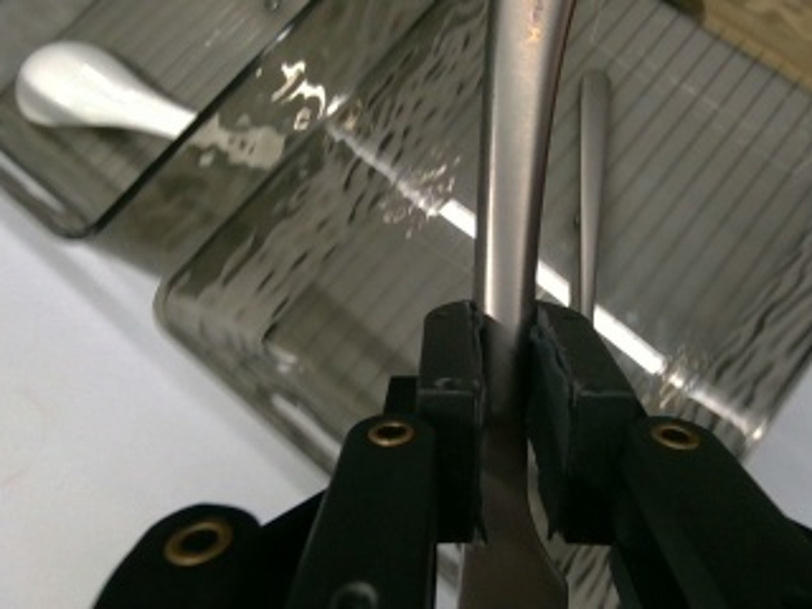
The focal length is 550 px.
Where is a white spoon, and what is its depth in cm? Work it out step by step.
Pixel: (85, 85)
Edges: (16, 78), (159, 95)
Size in the image = sqrt((159 - 16)^2 + (95 - 78)^2) = 144 px
True size: about 6.1 cm
Distance from the camera = focal length * true size / size in the image = 550 * 6.1 / 144 = 23.3 cm
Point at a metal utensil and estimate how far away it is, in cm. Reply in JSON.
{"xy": [516, 191], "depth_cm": 8.9}
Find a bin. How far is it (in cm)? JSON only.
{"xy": [671, 229], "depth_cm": 23.2}
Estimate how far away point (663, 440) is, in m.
0.069
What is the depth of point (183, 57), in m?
0.260
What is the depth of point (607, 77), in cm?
24.9
